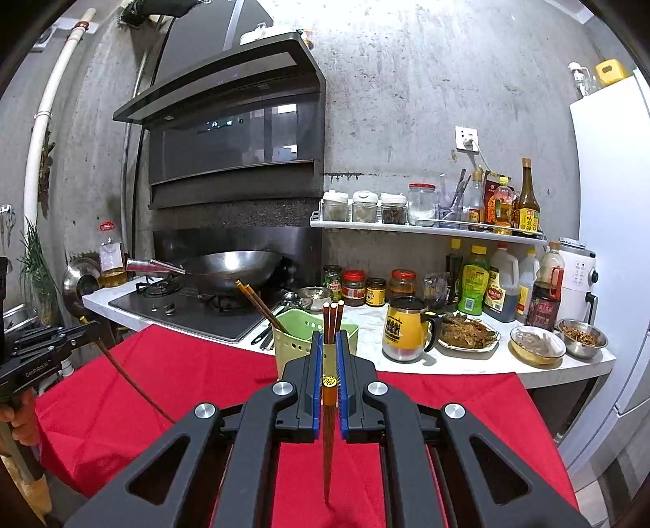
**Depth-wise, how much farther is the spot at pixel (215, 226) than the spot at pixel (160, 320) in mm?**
335

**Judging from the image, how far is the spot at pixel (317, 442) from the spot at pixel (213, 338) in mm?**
411

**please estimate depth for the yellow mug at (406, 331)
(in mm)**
500

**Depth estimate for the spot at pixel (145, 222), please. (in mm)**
1095

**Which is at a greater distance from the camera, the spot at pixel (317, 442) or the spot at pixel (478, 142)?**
spot at pixel (478, 142)

